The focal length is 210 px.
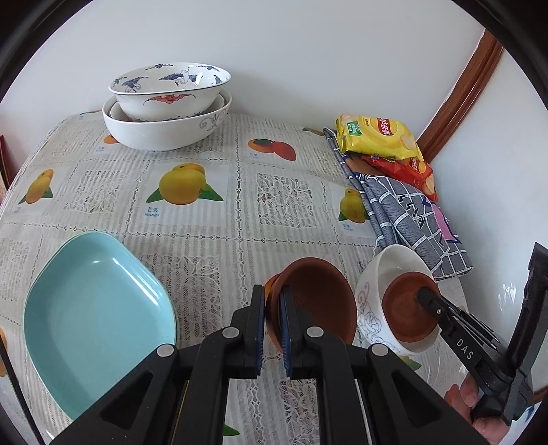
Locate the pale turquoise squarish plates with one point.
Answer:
[96, 318]

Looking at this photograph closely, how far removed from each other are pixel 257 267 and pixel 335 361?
0.152 m

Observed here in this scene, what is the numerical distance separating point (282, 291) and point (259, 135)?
1.026ft

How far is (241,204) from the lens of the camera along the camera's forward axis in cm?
24.4

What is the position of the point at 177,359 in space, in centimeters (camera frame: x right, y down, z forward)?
(-3.4, 4.5, 6.3)

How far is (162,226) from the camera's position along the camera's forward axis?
0.647 ft

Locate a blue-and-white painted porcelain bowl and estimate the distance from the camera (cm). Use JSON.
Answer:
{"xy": [170, 87], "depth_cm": 26.3}

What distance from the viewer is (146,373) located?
0.051 m

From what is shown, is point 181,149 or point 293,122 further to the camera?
point 293,122

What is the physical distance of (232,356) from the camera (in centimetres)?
7.0

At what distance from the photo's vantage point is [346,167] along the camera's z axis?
35.9cm

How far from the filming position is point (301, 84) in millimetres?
344

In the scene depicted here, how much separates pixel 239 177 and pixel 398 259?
0.727 feet

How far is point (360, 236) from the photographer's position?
0.280m

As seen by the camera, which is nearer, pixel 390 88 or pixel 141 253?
pixel 141 253

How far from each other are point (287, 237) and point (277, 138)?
0.212 m

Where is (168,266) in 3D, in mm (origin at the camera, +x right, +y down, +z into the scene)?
(-95, 27, 179)

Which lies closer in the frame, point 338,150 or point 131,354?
point 131,354

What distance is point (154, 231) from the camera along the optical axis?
0.192 meters
